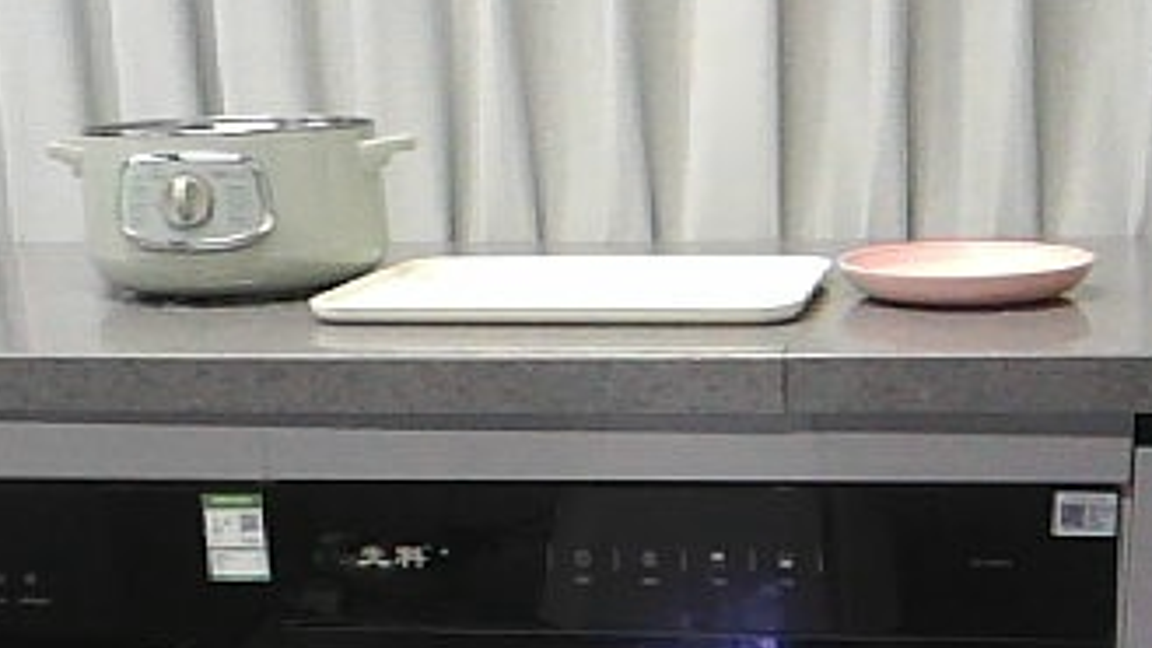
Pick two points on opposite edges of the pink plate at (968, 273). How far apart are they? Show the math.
Real size ≈ 18.2 cm
Edges: (842, 273), (1087, 273)
Size in the image = 1087 - 842 = 245 px
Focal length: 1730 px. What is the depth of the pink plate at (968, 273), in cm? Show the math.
Depth = focal length × real size / size in the image = 1730 × 18.2 / 245 = 128.5 cm
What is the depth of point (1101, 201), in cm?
171.8
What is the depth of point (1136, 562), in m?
1.159
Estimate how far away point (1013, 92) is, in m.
1.672
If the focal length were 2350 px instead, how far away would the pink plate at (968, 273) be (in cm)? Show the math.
Depth = focal length × real size / size in the image = 2350 × 18.2 / 245 = 174.6 cm
